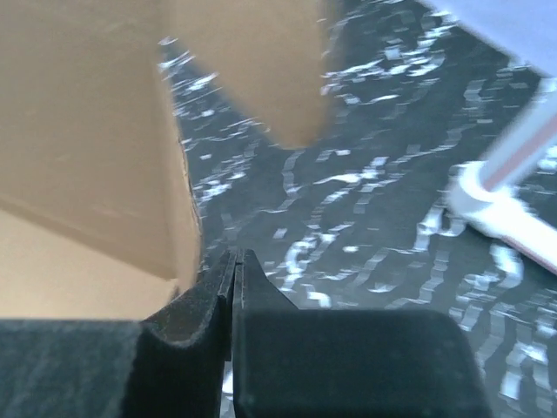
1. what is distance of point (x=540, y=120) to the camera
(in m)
0.208m
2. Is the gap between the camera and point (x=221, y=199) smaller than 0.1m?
no
